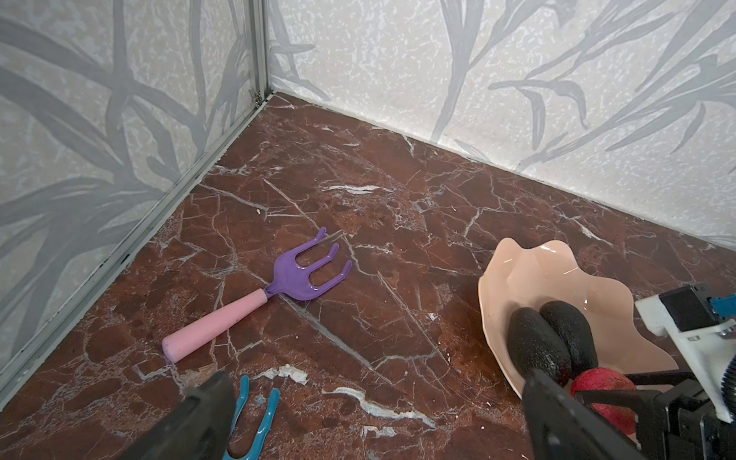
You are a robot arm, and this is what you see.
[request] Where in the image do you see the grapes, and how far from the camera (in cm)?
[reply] Grapes not visible.
[request] Point to any avocados, then give the depth in cm.
[reply] (x=536, y=337), 33 centimeters
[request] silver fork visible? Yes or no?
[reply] No.
[request] Does the point at (x=419, y=95) or the pink handle sit farther from the camera?
[reply] point at (x=419, y=95)
[request] Check whether the camera can see an apple. Yes or no?
[reply] Yes.
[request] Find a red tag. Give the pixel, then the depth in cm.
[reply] No red tag visible.
